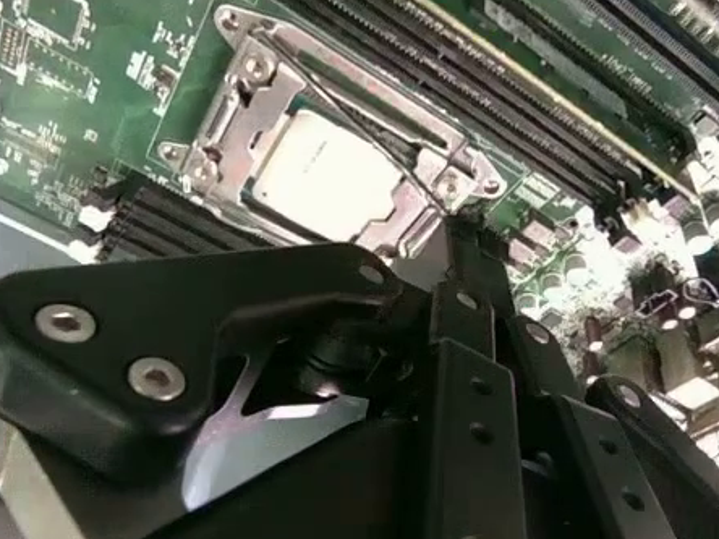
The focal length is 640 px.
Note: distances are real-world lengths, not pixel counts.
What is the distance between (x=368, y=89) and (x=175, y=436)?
0.14 m

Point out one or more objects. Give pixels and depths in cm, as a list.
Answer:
- cpu cover [248, 101]: 20.3 cm

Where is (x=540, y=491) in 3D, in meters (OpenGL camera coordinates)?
(0.025, -0.031, -0.087)

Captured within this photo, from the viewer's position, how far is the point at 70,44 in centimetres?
20.5

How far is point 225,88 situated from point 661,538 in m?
0.17

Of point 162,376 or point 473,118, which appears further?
point 473,118

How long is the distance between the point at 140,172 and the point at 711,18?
0.19m

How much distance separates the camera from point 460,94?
189 millimetres

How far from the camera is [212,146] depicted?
0.706 ft

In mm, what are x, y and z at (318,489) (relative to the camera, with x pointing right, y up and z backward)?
(-5, -25, -74)

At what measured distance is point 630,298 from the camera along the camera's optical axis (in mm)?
234

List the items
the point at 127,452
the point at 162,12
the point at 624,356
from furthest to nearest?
the point at 624,356 > the point at 162,12 > the point at 127,452

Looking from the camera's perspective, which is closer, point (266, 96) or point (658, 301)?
point (266, 96)

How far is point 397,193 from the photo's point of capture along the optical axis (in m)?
0.21

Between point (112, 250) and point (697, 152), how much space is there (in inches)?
8.17

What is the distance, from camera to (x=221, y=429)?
0.10 m

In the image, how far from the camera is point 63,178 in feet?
0.80

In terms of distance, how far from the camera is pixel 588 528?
77 mm
